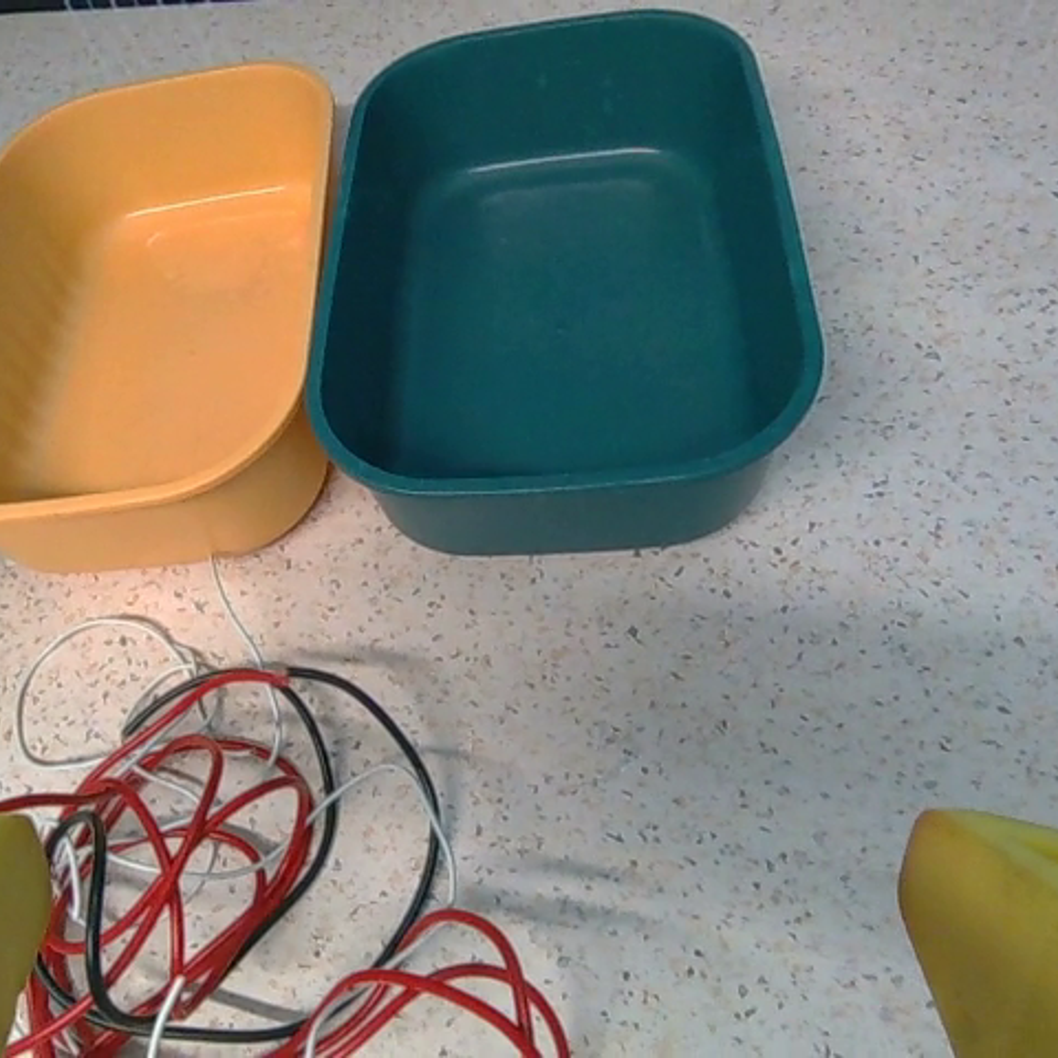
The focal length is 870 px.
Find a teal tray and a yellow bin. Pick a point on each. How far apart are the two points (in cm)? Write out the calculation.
Teal tray: pixel (571, 351), depth ~ 35.7 cm
Yellow bin: pixel (95, 413), depth ~ 38.6 cm
Gap across the image ~ 21.1 cm
Depth gap = 38.6 - 35.7 = 2.9 cm
Total distance = sqrt(gap across the image**2 + depth gap**2) = sqrt(21.1**2 + 2.9**2) = 21.3 cm
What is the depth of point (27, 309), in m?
0.39
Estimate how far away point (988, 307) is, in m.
0.34
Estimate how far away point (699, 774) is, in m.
0.27
